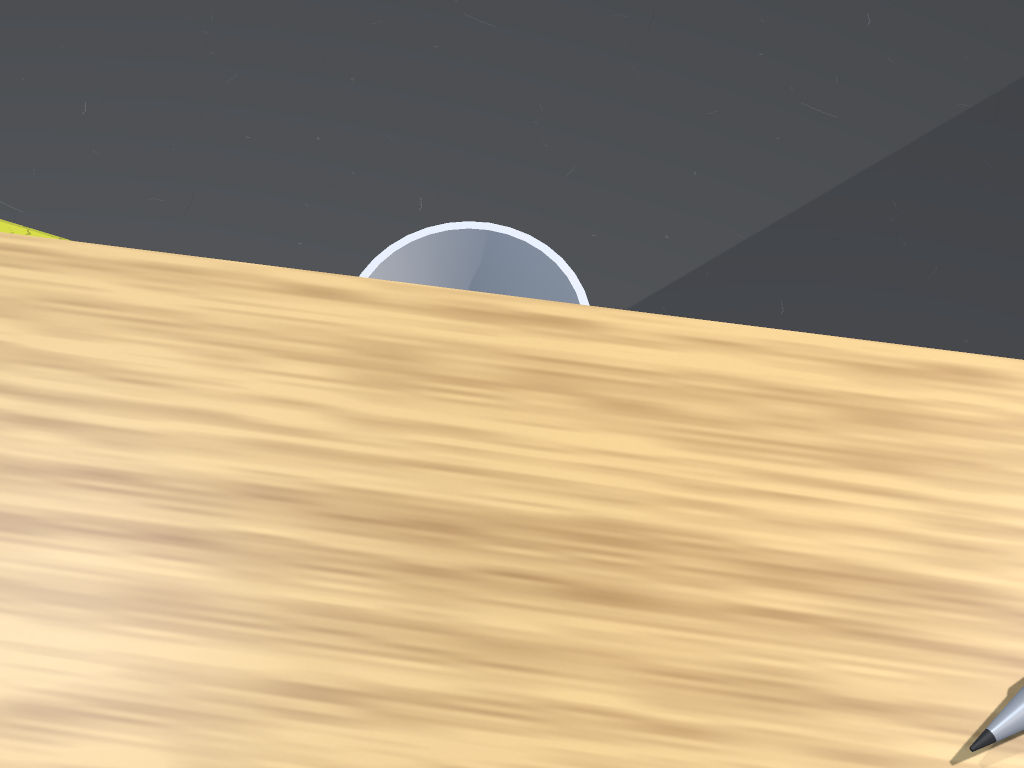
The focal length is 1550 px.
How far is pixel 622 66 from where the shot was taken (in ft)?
4.894

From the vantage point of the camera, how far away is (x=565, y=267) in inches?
21.07

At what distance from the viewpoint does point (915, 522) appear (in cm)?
32.6

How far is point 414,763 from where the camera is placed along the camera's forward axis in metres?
0.304

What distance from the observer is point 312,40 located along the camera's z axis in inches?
59.40

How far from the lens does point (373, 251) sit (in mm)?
1400

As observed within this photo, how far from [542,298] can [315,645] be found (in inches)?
10.28

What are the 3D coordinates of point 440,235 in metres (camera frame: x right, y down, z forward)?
(-0.025, -0.052, 0.544)

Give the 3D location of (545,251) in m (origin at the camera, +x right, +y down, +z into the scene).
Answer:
(0.012, -0.046, 0.538)

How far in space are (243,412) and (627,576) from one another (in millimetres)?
91

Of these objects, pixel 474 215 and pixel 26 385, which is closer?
pixel 26 385

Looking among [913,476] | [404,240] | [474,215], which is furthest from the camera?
[474,215]

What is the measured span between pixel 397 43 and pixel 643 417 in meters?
1.225

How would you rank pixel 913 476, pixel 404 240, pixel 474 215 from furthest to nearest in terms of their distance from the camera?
1. pixel 474 215
2. pixel 404 240
3. pixel 913 476

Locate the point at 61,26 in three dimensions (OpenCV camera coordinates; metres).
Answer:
(-0.442, -0.351, 1.519)

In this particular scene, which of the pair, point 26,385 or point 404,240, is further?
point 404,240

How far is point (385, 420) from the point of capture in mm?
338

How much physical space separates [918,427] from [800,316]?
1.046 m

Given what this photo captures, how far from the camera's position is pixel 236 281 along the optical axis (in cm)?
35.4

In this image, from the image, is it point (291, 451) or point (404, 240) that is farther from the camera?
point (404, 240)

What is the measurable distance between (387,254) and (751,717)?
0.271 meters

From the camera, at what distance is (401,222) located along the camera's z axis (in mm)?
1414

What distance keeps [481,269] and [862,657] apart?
27.8 centimetres
